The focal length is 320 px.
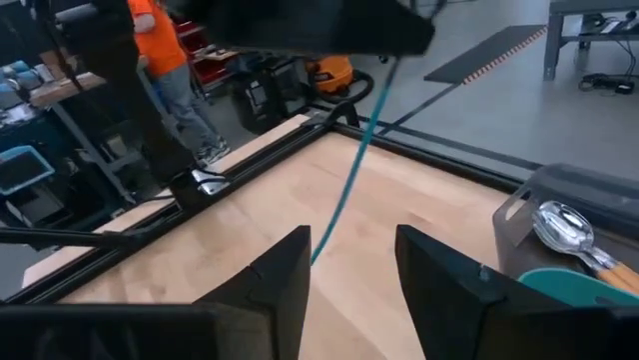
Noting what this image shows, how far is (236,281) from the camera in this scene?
0.218 ft

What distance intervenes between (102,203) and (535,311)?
120.41 inches

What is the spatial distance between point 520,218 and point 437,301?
0.379m

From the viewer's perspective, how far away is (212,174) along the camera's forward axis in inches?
28.11

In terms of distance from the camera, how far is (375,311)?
1.278 feet

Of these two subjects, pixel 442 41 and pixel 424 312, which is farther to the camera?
pixel 442 41

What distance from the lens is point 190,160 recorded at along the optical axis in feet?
2.104

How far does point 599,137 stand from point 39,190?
354.2 cm

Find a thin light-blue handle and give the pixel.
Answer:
(345,190)

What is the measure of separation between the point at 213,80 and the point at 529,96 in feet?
11.160

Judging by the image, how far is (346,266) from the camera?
45.8cm

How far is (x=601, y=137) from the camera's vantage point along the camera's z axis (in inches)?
70.07

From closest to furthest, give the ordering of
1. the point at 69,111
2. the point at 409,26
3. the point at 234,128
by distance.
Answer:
the point at 409,26 < the point at 69,111 < the point at 234,128

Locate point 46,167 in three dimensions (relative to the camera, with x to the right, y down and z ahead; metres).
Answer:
(-1.797, -0.098, 2.094)

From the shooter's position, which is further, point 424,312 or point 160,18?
point 160,18

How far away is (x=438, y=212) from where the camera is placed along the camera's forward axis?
48.9 cm

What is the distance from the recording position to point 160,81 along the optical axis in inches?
102.64

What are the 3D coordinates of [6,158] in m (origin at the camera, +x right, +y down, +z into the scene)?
(-1.921, -0.146, 1.958)
